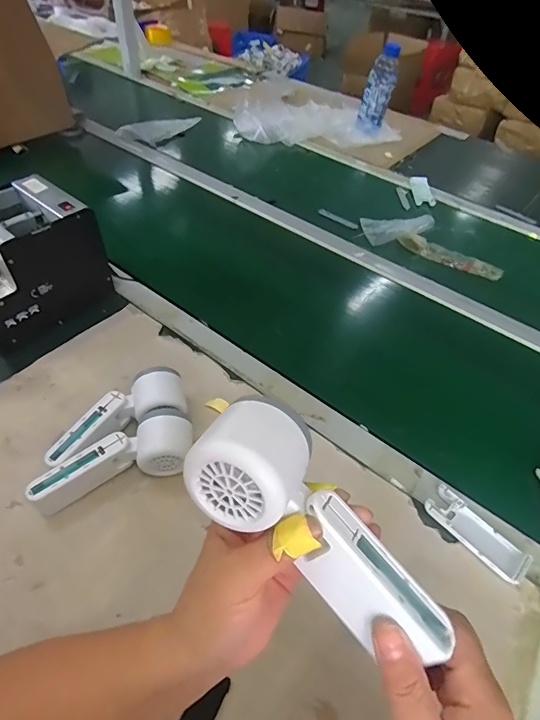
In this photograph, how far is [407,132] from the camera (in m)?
1.199

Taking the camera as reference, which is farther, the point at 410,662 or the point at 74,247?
the point at 74,247

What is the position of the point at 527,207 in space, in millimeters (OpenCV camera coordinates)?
(600, -356, 993)

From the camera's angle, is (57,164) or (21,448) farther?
(57,164)

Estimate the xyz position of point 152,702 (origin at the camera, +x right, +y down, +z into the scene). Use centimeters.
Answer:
(-6.8, 19.7, 24.5)

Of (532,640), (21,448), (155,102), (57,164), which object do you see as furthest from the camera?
(155,102)

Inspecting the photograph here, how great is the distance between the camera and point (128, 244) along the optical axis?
129.5cm

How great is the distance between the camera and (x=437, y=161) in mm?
1115

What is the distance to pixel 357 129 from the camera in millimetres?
1128

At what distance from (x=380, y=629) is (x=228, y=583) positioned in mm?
81

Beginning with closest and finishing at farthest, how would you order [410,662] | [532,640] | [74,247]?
1. [410,662]
2. [532,640]
3. [74,247]

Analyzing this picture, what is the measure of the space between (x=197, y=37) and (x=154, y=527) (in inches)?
96.43

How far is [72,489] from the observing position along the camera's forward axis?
0.448 m

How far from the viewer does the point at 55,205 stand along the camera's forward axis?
553mm

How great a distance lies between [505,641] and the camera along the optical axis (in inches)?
15.36

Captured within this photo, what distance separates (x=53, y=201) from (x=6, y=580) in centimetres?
44.3

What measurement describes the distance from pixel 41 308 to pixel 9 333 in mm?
51

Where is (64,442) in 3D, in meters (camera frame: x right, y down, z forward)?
(-0.215, 0.086, 0.447)

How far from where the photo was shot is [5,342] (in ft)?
1.848

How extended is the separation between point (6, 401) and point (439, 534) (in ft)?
1.711

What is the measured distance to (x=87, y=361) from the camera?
575mm

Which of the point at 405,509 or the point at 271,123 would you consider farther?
the point at 271,123

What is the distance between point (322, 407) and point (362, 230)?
18.17 inches
